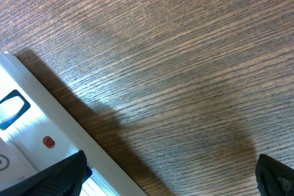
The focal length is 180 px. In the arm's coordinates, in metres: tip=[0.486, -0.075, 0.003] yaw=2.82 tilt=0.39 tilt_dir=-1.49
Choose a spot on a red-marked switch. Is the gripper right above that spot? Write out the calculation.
Red-marked switch: at (48, 142)
Going straight down, the gripper lands at: (174, 153)
Gap right in the image ≈ -0.071 m
Gap up in the image ≈ 0.008 m
Image right, in the arm's axes = (cos(yaw), sin(yaw)) = (cos(2.82), sin(2.82)) = (-0.949, 0.316)
Image up, in the arm's axes = (-sin(yaw), cos(yaw)) = (-0.316, -0.949)
Move = gap right × image right + gap up × image up = -0.071 × (-0.949, 0.316) + 0.008 × (-0.316, -0.949) = (0.065, -0.030) m
New position = tip + move = (0.486, -0.075) + (0.065, -0.030) = (0.551, -0.105) m
Distance to move = √(0.065² + (-0.030)²) = 0.072 m
Lined up (within 0.02 m)? 0.072 ≥ 0.02, so no
